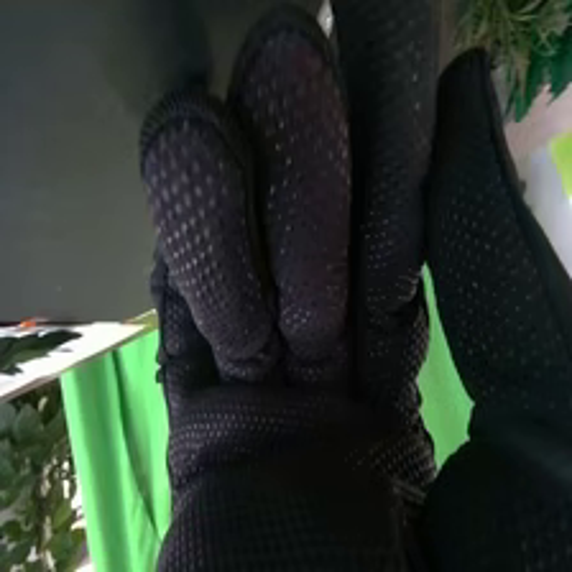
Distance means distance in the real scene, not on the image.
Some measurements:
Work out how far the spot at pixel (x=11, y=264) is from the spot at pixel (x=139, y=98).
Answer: roughly 9.1 cm
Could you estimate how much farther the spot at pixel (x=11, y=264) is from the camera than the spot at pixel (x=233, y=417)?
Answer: Depth difference is 4.8 cm.
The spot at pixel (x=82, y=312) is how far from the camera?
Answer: About 19.7 cm from the camera.
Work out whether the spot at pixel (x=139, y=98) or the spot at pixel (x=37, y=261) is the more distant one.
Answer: The spot at pixel (x=37, y=261) is further away.
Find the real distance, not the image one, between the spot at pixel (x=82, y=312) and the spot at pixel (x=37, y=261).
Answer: approx 7.3 cm
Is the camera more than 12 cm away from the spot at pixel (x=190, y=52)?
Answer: No
